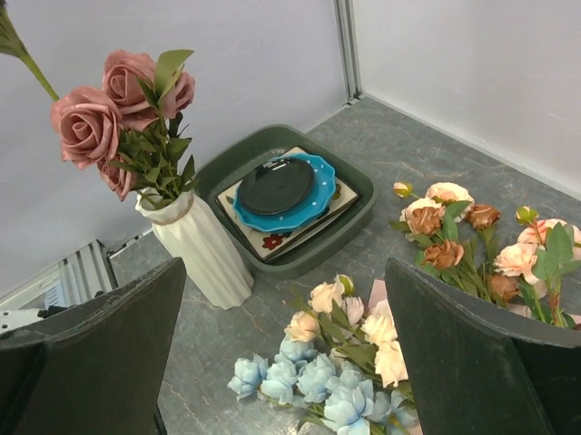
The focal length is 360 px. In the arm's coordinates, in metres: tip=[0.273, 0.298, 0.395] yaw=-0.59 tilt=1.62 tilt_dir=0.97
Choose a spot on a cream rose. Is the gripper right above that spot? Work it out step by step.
Cream rose: at (303, 326)
Where the gripper would land: below the image
Error right in the image ≈ -0.048 m
Error up in the image ≈ 0.122 m
Image right, in the arm's axes = (cos(yaw), sin(yaw)) = (cos(-0.59), sin(-0.59)) = (0.831, -0.556)
Image up, in the arm's axes = (-sin(yaw), cos(yaw)) = (0.556, 0.831)
Move = error right * image right + error up * image up = -0.048 * (0.831, -0.556) + 0.122 * (0.556, 0.831) = (0.028, 0.128) m
Goal = tip + move = (0.273, 0.298) + (0.028, 0.128) = (0.301, 0.426) m
Distance to move = sqrt(0.028^2 + 0.128^2) = 0.131 m
Lined up (within 0.02 m)? 0.131 >= 0.02, so no
